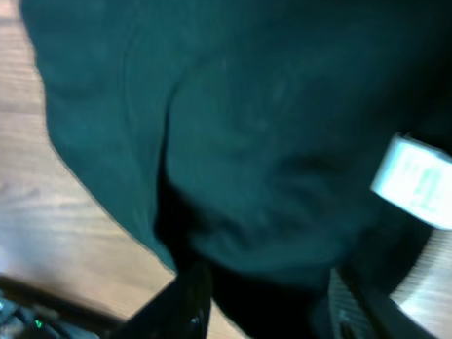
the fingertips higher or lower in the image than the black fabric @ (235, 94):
lower
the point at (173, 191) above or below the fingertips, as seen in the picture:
above
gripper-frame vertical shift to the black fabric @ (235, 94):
33 mm up
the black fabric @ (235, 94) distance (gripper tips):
107 mm
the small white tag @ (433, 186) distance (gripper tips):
96 mm
